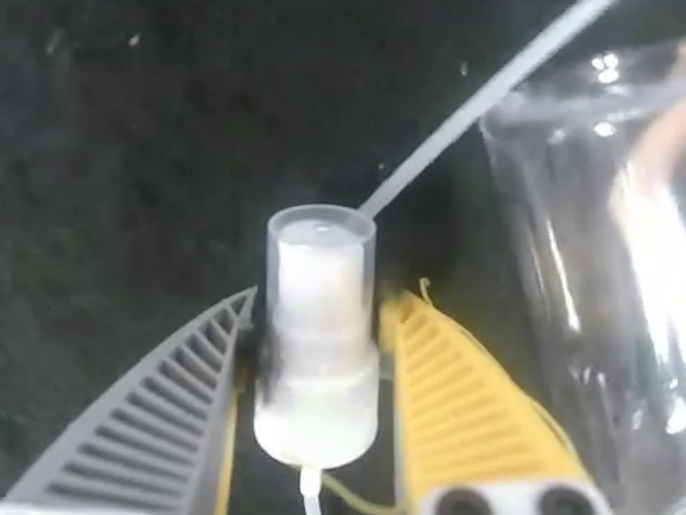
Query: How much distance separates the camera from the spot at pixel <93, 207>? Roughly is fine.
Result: Approximately 13 cm.
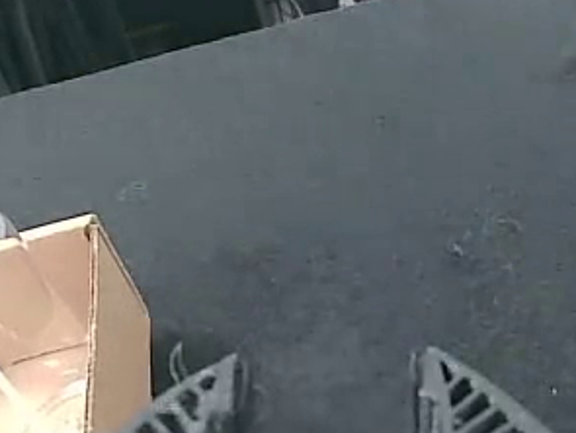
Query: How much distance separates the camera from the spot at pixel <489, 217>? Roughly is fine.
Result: Approximately 30 cm.
